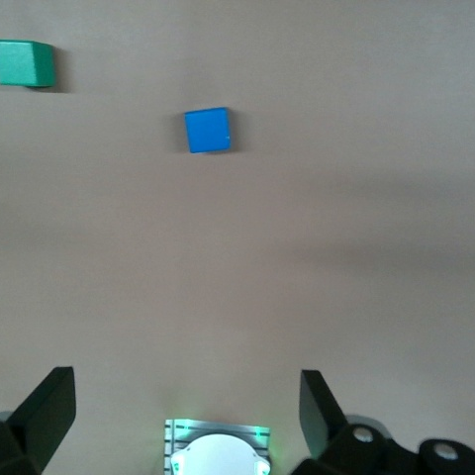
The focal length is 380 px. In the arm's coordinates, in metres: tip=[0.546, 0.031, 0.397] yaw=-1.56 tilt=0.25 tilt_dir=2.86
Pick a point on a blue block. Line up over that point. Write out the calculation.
Blue block: pixel (207, 126)
Spot straight below the gripper: (226, 183)
Error right in the image ≈ -0.021 m
Error up in the image ≈ 0.081 m
Image right, in the arm's axes = (cos(yaw), sin(yaw)) = (cos(-1.56), sin(-1.56)) = (0.011, -1.000)
Image up, in the arm's axes = (-sin(yaw), cos(yaw)) = (1.000, 0.011)
Move = error right · image right + error up · image up = -0.021 · (0.011, -1.000) + 0.081 · (1.000, 0.011) = (0.081, 0.022) m
Goal = tip + move = (0.546, 0.031) + (0.081, 0.022) = (0.627, 0.053) m
Length of the move = √(0.081² + 0.022²) = 0.084 m
Already lined up (within 0.02 m)? 0.084 ≥ 0.02, so no
